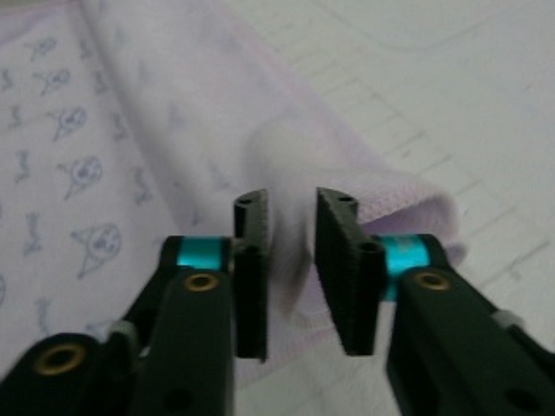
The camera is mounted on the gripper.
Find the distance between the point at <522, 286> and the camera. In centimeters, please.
roughly 15.9 centimeters
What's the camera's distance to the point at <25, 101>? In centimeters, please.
roughly 25.5 centimeters
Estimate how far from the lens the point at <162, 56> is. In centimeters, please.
roughly 24.5 centimeters
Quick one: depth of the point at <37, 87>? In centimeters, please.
roughly 26.3 centimeters
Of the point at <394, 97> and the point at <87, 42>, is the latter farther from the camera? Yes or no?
yes
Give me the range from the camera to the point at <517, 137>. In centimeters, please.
roughly 20.1 centimeters
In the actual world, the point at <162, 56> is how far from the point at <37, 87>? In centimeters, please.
roughly 10.1 centimeters
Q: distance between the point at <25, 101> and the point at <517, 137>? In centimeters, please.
roughly 31.0 centimeters
